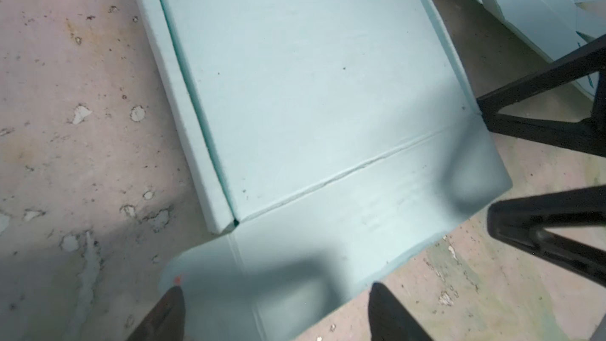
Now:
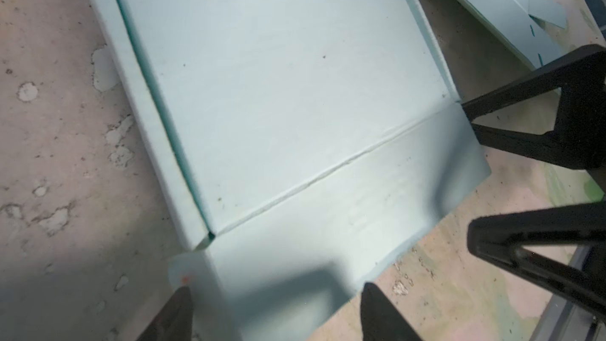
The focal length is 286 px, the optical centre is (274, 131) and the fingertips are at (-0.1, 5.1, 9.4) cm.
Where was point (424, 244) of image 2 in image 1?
[469, 258]
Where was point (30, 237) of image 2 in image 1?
[141, 232]
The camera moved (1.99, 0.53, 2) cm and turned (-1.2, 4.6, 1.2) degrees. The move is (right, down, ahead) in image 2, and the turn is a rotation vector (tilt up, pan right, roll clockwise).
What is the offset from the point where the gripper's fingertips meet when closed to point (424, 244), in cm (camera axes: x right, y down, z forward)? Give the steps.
Same point in image 1: (469, 258)
Lens distortion: small
With the camera's turn undone = (469, 258) rotated by (1.2, -4.6, -1.2) degrees = (438, 241)
Shift in x = 438 − 424 = 14 px
Pixels from centre = 438 − 274 = 164 px
Depth = (focal length × move right − pixels from centre × move ahead) / shift = (286 × 1.99 − 164 × 2) / 14 = (569.14 − 328) / 14 = 241.14 / 14 = 17.2 cm
Right of the camera ≈ 9.1 cm
Down from the camera ≈ 6.3 cm
Offset = (right, down, depth) − fingertips = (9.1, 6.3, 17.2) − (-0.1, 5.1, 9.4) = (9.2, 1.2, 7.8) cm
Between the fingers? no
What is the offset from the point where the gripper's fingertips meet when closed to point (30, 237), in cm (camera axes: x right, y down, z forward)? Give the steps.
Same point in image 1: (141, 232)
Lens distortion: small
With the camera's turn undone = (141, 232) rotated by (1.2, -4.6, -1.2) degrees = (115, 232)
Shift in x = 115 − 30 = 85 px
Pixels from centre = 115 − 274 = -159 px
Depth = (focal length × move right − pixels from centre × move ahead) / shift = (286 × 1.99 − (-159) × 2) / 85 = (569.14 − (-318)) / 85 = 887.14 / 85 = 10.4 cm
Right of the camera ≈ -8.9 cm
Down from the camera ≈ 3.5 cm
Offset = (right, down, depth) − fingertips = (-8.9, 3.5, 10.4) − (-0.1, 5.1, 9.4) = (-8.8, -1.6, 1.0) cm
Between the fingers? no
